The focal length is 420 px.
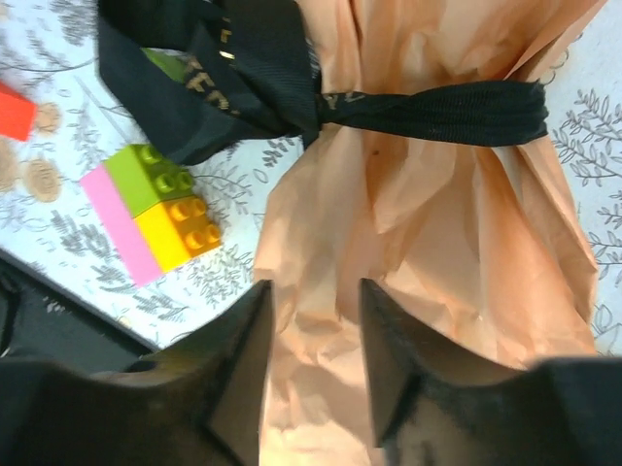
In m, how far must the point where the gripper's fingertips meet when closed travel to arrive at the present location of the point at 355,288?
0.016

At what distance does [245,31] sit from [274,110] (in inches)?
0.99

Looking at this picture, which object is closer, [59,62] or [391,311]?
[391,311]

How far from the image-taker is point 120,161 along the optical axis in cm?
20.7

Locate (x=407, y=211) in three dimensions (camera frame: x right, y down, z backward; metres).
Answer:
(0.036, -0.008, -0.154)

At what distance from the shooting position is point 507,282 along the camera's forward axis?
0.140 m

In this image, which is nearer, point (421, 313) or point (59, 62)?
point (421, 313)

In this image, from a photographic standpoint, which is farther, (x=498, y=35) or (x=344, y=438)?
(x=344, y=438)

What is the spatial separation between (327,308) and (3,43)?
258 mm

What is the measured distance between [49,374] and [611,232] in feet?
0.682

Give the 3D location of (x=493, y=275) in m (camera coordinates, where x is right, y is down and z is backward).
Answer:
(0.062, 0.014, -0.141)

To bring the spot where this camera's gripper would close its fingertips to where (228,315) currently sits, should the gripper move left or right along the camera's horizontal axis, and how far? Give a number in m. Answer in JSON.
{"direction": "left", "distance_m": 0.023}

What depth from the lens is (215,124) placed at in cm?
13.7

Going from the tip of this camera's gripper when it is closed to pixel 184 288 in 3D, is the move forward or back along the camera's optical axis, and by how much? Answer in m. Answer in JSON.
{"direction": "forward", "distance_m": 0.100}

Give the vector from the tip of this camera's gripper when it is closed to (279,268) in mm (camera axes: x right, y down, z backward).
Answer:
(-14, -7, -9)

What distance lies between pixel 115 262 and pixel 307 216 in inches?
6.50

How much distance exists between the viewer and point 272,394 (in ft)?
0.543

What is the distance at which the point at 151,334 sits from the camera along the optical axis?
26.3 centimetres

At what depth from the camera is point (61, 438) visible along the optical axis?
0.121 ft

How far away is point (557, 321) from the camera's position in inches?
5.47

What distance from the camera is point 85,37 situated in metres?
0.237

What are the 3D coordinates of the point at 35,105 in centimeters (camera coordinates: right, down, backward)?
(-16.6, -7.7, -25.5)

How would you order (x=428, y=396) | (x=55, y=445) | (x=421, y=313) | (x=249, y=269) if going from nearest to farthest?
(x=55, y=445), (x=428, y=396), (x=421, y=313), (x=249, y=269)

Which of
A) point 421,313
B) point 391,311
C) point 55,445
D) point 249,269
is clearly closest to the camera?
point 55,445

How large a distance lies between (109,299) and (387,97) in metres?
0.223

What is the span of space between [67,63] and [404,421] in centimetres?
26.4

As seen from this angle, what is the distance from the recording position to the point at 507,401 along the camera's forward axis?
4.2 centimetres
